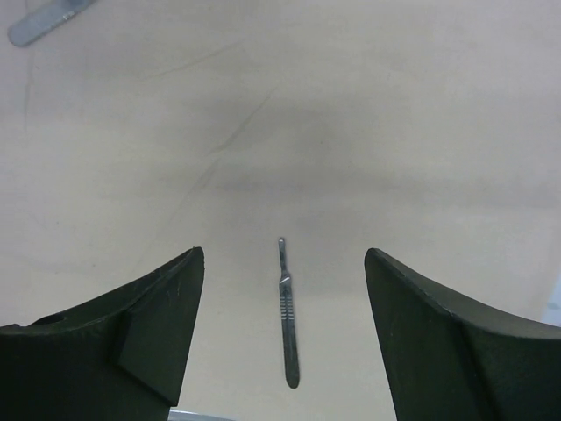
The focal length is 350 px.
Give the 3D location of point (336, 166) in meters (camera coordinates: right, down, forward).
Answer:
(0.031, -0.032, 0.221)

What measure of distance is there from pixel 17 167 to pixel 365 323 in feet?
0.922

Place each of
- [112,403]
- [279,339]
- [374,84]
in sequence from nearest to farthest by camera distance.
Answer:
[112,403]
[374,84]
[279,339]

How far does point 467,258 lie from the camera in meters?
0.232

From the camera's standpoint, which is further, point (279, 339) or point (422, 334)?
point (279, 339)

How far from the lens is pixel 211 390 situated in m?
0.302

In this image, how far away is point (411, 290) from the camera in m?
0.097

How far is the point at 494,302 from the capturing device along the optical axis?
0.240 m

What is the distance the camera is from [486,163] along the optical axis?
210mm

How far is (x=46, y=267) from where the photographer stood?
0.278m

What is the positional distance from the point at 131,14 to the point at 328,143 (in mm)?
141

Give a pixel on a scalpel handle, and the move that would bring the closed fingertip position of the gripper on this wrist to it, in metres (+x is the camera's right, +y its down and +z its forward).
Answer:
[287,324], offset (0.002, 0.067, 0.118)

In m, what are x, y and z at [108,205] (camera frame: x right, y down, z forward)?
(-0.131, -0.008, 0.251)

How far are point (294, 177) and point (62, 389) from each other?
18.2cm

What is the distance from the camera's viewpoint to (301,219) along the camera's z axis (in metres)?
0.237

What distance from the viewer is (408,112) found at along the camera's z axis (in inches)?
8.09

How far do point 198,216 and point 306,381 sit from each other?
16.4 centimetres

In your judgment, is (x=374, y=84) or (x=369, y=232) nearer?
(x=374, y=84)
